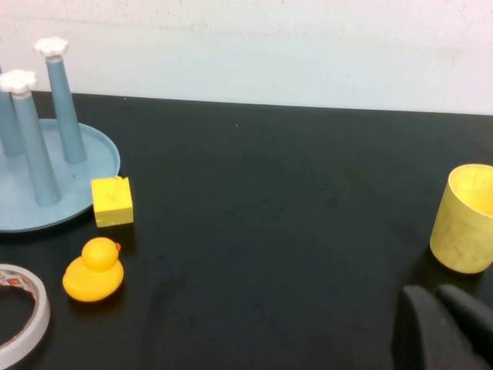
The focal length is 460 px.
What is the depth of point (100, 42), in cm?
47.9
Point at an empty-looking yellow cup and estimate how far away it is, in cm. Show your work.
Position in the image: (461, 242)
Endpoints: (461, 166), (461, 271)
Span in pixels = 271 − 166 = 105 px
Real span ≈ 8.4 cm
Depth = focal length × real span ÷ span in pixels = 460 × 8.4 ÷ 105 = 36.8 cm
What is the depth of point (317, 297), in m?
0.343
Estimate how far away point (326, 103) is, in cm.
53.6
